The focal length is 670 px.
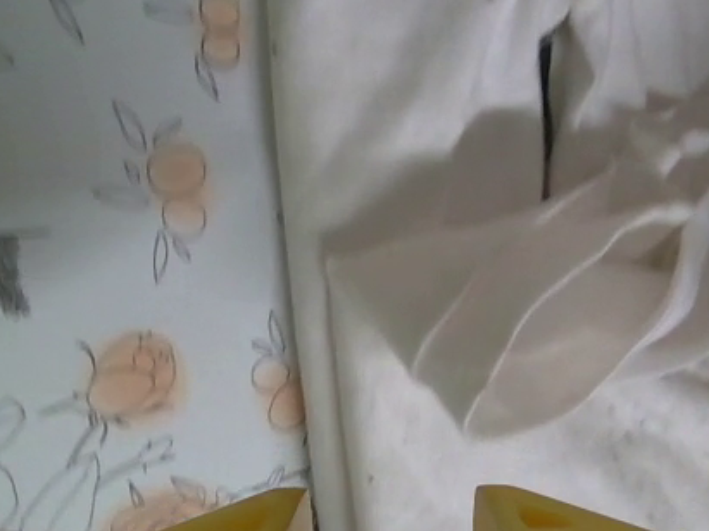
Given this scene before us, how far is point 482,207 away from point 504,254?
42 millimetres

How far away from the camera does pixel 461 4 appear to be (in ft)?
0.574

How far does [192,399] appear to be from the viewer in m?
0.149

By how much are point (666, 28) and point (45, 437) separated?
0.796 ft

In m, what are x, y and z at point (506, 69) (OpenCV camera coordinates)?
(0.043, -0.056, 0.189)

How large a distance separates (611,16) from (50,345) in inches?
7.26

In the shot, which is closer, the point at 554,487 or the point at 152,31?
the point at 152,31

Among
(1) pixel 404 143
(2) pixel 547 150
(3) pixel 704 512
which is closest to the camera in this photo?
(1) pixel 404 143

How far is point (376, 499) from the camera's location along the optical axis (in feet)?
0.527

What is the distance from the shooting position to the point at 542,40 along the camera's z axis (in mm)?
199

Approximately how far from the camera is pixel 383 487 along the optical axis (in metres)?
0.161

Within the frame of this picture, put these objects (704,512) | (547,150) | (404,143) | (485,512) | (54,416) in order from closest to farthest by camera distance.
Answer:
1. (485,512)
2. (54,416)
3. (404,143)
4. (547,150)
5. (704,512)

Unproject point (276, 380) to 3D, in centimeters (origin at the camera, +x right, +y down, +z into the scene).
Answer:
(-1.8, 2.7, 16.1)

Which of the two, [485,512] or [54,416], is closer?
[485,512]

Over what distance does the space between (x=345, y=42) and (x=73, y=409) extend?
0.345ft

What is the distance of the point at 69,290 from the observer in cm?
13.5

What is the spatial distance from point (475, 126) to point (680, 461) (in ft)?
0.444

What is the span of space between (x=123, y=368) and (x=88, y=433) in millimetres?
14

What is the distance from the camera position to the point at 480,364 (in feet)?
0.445

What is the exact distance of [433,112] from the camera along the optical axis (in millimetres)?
177

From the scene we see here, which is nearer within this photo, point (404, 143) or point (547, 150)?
point (404, 143)

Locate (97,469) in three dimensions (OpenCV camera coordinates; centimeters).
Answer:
(-5.2, 4.2, 13.8)

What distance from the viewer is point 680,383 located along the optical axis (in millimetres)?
226
